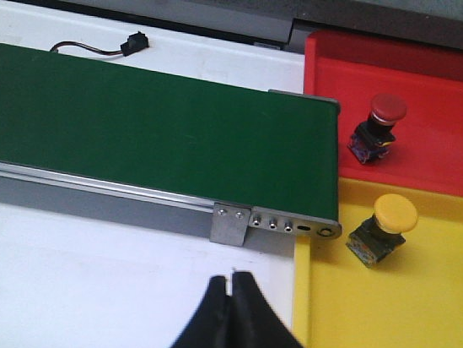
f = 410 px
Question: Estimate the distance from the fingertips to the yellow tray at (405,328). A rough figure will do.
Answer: 321 millimeters

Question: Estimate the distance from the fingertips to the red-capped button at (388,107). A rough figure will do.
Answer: 377 millimeters

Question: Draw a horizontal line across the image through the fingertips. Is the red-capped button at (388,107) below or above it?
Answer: above

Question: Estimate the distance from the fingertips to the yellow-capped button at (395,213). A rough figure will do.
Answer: 283 millimeters

